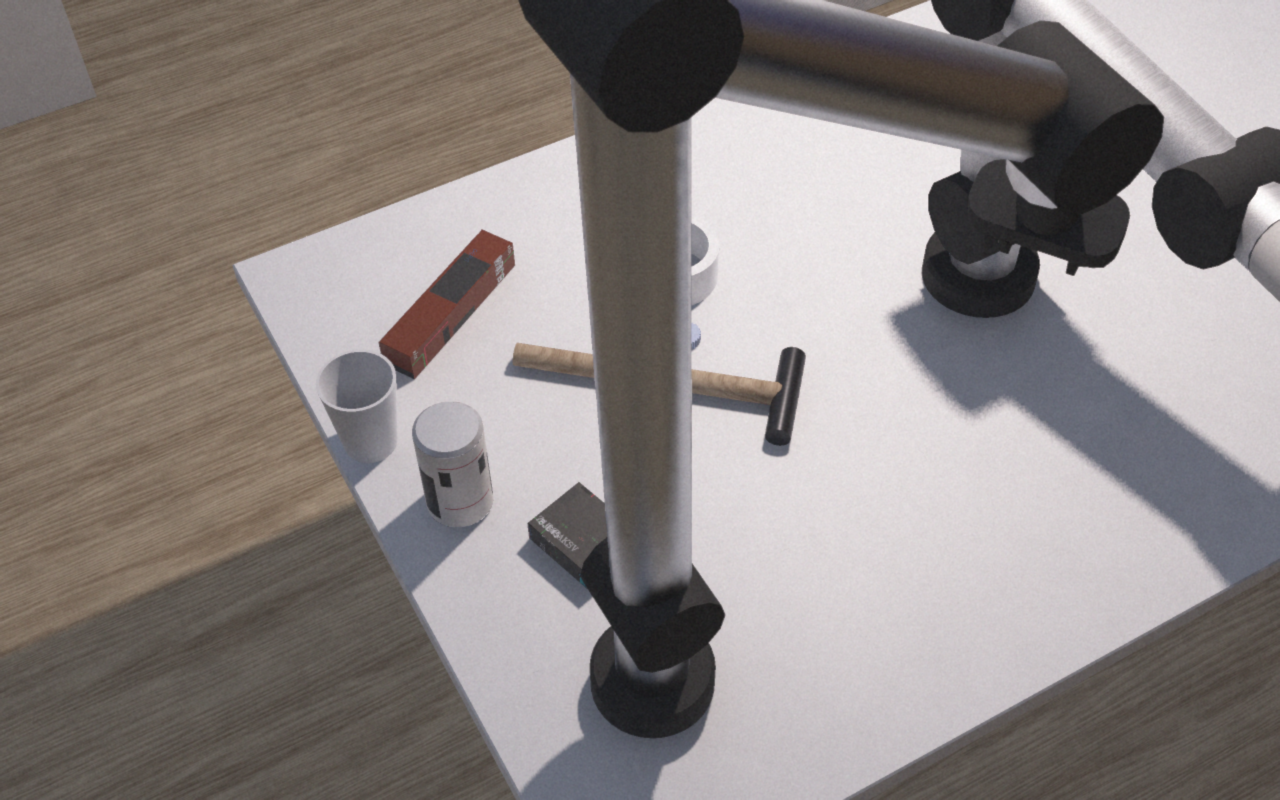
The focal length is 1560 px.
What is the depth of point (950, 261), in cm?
168.2
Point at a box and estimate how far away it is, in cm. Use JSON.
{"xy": [570, 528], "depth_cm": 148.1}
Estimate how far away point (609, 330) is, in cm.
98.1
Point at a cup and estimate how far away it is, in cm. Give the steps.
Location: (356, 390)
Edges: (354, 350), (359, 461)
Apparent size = √((359 − 354)² + (461 − 350)²) = 111 px
Actual size ≈ 11.1 cm
Distance from the camera = focal length × actual size ÷ apparent size = 1560 × 11.1 ÷ 111 = 156.0 cm
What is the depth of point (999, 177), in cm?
114.9
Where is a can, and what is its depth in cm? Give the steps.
Location: (453, 463)
Edges: (419, 469), (487, 459)
Apparent size = √((487 − 419)² + (469 − 459)²) = 69 px
Actual size ≈ 6.4 cm
Distance from the camera = focal length × actual size ÷ apparent size = 1560 × 6.4 ÷ 69 = 144.7 cm
